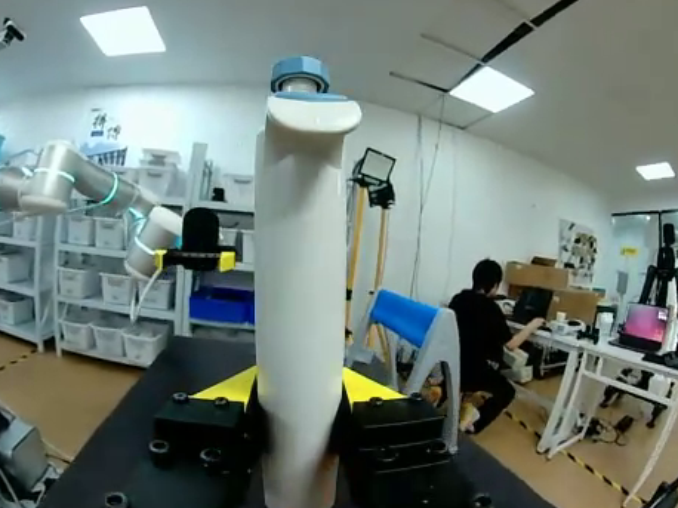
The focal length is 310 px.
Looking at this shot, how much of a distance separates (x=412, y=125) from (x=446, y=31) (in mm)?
1383

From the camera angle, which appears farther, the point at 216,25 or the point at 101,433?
the point at 216,25

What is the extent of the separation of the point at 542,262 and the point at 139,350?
4401 mm

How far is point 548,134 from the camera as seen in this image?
273.6cm

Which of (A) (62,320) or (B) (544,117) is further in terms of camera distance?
(B) (544,117)

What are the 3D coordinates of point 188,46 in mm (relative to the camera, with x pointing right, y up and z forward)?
(-1143, 1685, 1888)

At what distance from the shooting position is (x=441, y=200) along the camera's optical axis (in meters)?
3.092

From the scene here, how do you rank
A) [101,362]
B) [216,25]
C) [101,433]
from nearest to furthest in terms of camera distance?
[101,433], [216,25], [101,362]

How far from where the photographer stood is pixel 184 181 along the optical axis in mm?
2259

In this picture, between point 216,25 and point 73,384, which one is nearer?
point 73,384

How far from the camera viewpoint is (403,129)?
2.978 m

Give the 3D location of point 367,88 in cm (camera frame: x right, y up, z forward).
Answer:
(30.2, 152.5, 259.9)

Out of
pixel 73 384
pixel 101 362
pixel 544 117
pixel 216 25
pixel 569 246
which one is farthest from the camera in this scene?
pixel 569 246

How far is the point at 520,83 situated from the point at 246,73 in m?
2.386

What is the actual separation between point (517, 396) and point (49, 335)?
13.776 ft

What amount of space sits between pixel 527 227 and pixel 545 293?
1873mm

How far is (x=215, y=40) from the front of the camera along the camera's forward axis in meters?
1.860

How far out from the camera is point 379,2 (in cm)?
145.1

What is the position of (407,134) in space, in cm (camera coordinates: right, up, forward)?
(72.6, 121.8, 299.1)

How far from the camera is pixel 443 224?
309.7 cm

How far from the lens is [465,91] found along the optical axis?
2342mm

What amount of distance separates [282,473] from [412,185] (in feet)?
10.167

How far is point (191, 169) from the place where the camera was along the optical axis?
78.89 inches
